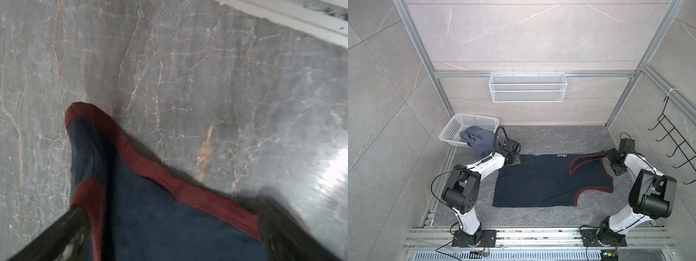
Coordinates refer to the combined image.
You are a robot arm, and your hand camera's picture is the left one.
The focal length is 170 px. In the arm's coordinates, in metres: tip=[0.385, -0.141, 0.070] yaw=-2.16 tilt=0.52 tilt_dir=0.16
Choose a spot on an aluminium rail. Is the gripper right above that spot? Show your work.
Aluminium rail: pixel (310, 11)
Going straight down, the gripper lands at: (198, 164)
Error right in the picture ≈ 0.075 m
Error up in the picture ≈ 0.109 m
Picture right, in the arm's axes = (cos(yaw), sin(yaw)) = (cos(-2.16), sin(-2.16)) = (-0.556, -0.831)
Picture up, in the arm's axes = (-sin(yaw), cos(yaw)) = (0.831, -0.556)
Move = error right * picture right + error up * picture up = 0.075 * (-0.556, -0.831) + 0.109 * (0.831, -0.556) = (0.049, -0.123) m
New position = tip + move = (0.385, -0.141) + (0.049, -0.123) = (0.434, -0.264) m
Length of the move = sqrt(0.049^2 + (-0.123)^2) = 0.132 m
Lined up (within 0.02 m)? 0.132 >= 0.02, so no
